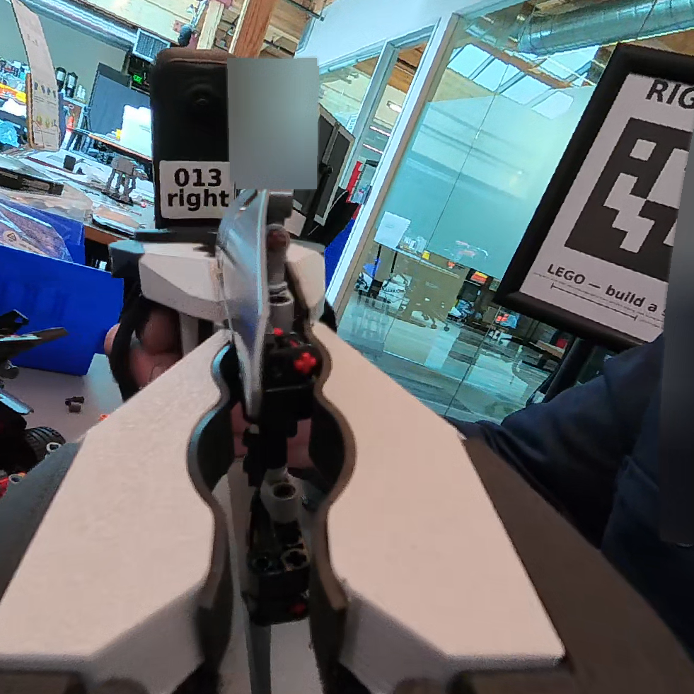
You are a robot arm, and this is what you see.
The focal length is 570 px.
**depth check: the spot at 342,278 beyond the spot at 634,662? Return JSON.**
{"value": true}

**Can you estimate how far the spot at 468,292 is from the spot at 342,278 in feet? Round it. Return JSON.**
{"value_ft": 3}

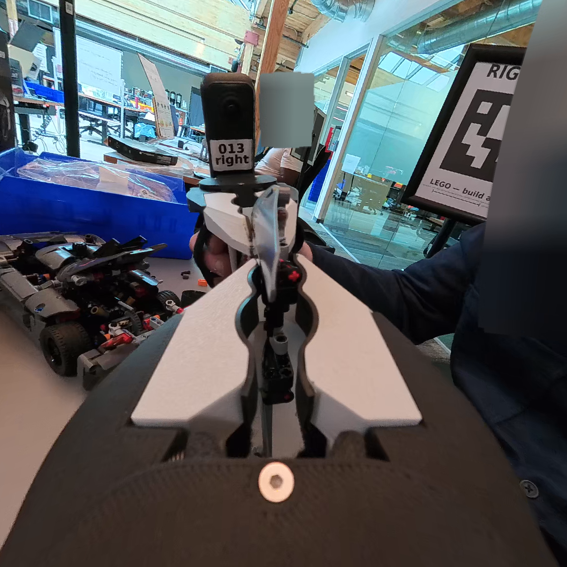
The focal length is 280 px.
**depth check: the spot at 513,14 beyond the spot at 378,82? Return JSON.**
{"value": false}

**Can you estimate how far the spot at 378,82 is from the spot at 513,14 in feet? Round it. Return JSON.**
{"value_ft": 5}

